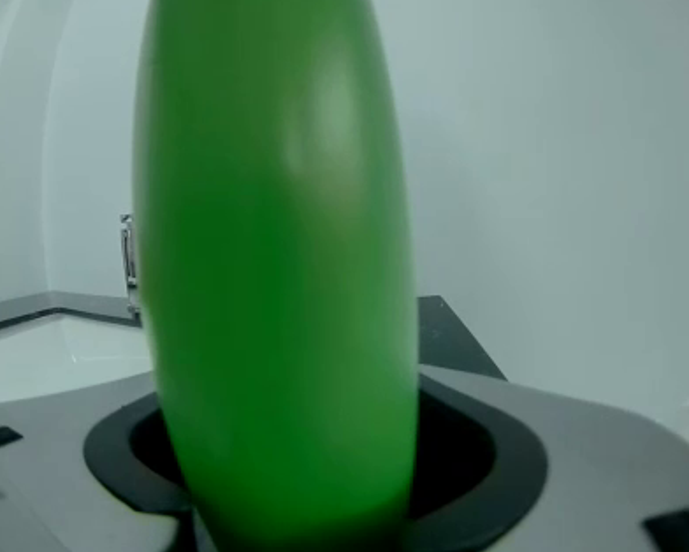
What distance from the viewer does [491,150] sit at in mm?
347

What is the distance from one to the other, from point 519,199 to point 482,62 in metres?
0.224

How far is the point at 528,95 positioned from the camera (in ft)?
1.052

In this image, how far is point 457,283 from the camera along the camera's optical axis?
0.390 m

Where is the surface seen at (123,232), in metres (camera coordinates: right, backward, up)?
(-0.369, -0.355, 0.062)

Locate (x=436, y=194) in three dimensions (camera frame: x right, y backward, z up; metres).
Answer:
(0.137, -0.369, 0.116)

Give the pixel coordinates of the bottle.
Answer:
(275, 227)

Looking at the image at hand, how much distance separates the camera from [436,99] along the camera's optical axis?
0.340 m

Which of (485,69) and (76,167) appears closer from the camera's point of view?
(485,69)

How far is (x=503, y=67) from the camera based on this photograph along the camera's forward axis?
31.6cm

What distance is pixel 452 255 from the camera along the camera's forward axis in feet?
1.258

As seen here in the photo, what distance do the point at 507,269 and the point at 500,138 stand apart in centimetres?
19.8

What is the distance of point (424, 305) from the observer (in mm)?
353

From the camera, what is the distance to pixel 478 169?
0.355m

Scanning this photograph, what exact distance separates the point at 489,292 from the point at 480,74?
33.7 cm

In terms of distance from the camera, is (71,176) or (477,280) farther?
(71,176)

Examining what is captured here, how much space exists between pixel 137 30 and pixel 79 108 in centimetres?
25.4

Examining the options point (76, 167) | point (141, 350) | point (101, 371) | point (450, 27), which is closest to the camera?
point (101, 371)
